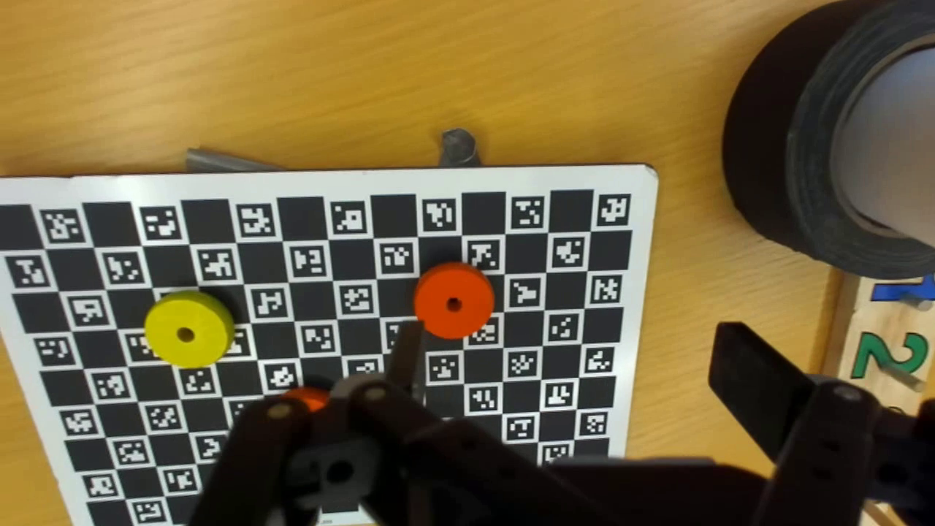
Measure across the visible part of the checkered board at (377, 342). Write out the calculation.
Physical size ~ 29.8 cm
Opposite edges: (9, 354), (639, 335)
Size in pixels = sqrt((639 - 9)**2 + (354 - 335)**2) = 630 px
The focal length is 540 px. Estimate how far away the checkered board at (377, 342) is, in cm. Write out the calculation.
Distance = focal length * physical size / size in pixels = 540 * 29.8 / 630 = 25.5 cm
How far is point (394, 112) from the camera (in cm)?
24.3
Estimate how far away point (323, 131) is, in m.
0.24
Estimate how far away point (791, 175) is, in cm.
21.7
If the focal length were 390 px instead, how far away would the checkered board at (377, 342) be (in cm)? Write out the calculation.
Distance = focal length * physical size / size in pixels = 390 * 29.8 / 630 = 18.4 cm
